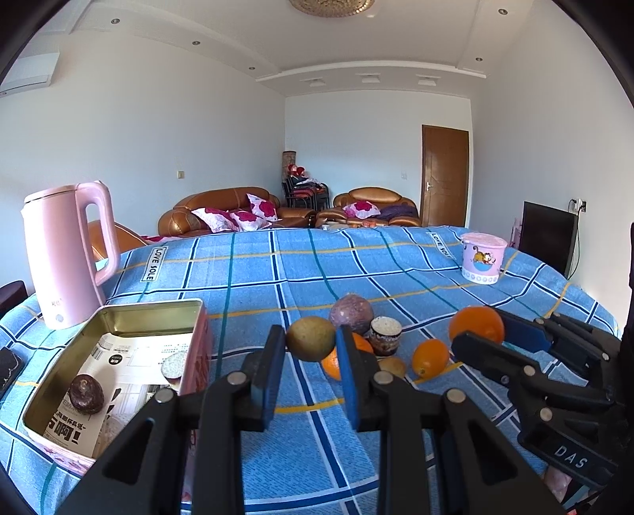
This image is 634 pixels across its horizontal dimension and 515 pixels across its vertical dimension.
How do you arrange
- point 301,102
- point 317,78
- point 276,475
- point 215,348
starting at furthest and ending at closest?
point 301,102 > point 317,78 > point 215,348 > point 276,475

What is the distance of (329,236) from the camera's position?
49.0cm

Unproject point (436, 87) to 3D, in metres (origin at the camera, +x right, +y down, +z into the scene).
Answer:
(2.158, -3.123, 2.811)

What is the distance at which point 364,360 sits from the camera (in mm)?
92

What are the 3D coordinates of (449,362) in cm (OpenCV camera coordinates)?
(14.4, 9.4, 20.7)

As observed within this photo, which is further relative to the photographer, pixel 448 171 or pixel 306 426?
pixel 448 171

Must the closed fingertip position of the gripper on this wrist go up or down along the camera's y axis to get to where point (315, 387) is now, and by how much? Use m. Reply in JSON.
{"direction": "down", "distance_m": 0.065}

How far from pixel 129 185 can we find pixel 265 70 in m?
2.776

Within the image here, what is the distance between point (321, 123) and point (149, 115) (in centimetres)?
316.1

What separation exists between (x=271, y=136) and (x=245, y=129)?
0.764 m

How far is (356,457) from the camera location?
0.410 feet

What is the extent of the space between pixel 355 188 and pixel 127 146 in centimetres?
364.7

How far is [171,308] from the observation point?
24.0cm

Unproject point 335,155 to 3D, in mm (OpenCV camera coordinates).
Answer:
(458, -2123, 4101)

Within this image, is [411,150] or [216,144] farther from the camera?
[411,150]

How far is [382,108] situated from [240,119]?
8.194 ft

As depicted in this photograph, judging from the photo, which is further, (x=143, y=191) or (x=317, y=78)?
(x=317, y=78)

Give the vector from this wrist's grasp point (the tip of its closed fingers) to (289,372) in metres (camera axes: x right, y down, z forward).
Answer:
(-0.019, 0.059, 0.079)

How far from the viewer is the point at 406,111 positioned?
3397 millimetres

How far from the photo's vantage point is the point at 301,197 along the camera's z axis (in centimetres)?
392.5

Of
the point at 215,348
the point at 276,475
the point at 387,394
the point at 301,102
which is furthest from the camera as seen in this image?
the point at 301,102

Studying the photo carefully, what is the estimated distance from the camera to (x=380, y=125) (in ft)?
11.963

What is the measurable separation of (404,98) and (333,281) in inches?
180.85

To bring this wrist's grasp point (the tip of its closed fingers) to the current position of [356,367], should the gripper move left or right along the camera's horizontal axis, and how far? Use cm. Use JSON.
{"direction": "right", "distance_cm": 1.8}

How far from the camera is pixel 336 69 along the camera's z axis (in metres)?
2.780

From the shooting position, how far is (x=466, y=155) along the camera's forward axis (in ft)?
10.796

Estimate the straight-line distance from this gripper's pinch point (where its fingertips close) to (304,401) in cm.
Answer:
8.5
